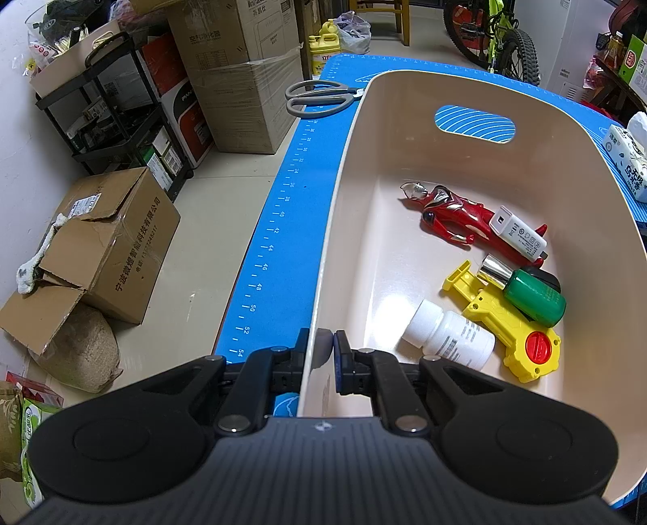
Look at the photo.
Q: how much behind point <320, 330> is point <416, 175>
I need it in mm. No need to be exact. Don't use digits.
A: one hundred eighty millimetres
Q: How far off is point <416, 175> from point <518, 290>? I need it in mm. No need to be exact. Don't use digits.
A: one hundred fifty-nine millimetres
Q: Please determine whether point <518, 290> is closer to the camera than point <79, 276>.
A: yes
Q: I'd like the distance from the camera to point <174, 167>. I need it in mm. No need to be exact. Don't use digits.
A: nine hundred twenty-nine millimetres
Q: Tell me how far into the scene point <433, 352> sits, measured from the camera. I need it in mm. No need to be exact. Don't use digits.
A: one hundred eighty-six millimetres
